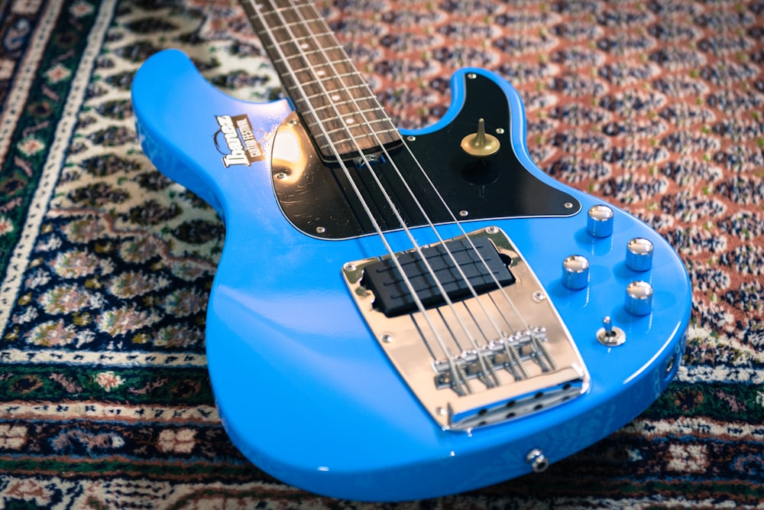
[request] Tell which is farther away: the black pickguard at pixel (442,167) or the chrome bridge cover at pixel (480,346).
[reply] black pickguard
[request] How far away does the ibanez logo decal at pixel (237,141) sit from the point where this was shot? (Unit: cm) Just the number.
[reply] 84.1
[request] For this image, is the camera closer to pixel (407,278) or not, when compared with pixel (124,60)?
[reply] yes
